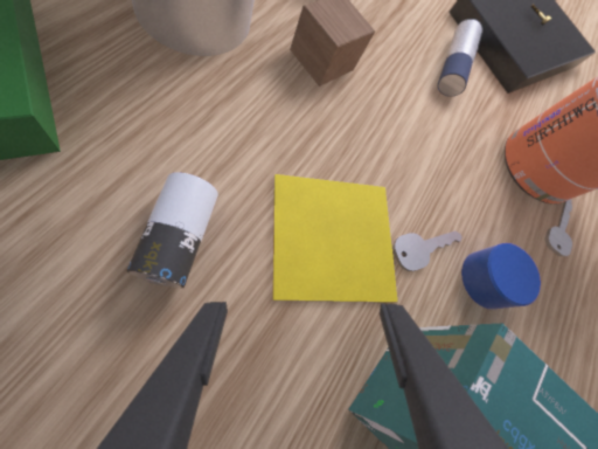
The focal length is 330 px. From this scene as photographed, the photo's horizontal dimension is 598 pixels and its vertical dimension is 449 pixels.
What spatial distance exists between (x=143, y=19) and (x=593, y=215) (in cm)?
35.9

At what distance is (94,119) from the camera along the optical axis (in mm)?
178

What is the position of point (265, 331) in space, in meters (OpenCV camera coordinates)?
(-0.017, 0.055, 0.167)

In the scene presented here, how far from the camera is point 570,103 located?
21.1 cm

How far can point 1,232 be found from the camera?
0.150 m

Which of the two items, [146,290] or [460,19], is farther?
[460,19]

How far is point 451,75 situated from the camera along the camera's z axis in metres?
0.246

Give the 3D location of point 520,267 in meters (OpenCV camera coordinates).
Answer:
(0.132, 0.025, 0.195)

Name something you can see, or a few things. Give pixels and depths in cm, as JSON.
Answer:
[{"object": "key", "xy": [419, 249], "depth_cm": 20.5}, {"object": "cylinder", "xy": [501, 277], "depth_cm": 18.9}, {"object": "battery", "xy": [174, 230], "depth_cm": 14.6}, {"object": "tile", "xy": [332, 241], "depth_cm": 19.1}, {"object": "cube", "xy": [329, 39], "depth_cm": 19.9}, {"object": "box", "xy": [494, 386], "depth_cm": 11.3}]

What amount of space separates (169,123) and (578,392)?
0.301 metres

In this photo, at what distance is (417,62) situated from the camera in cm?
26.6

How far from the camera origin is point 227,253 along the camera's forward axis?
0.573ft

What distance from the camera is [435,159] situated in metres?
0.237

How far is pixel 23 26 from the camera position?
0.532ft

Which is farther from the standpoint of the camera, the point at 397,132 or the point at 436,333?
the point at 397,132

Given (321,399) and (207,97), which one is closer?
(321,399)

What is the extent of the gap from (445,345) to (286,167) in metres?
0.127

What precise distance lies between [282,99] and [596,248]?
10.39 inches
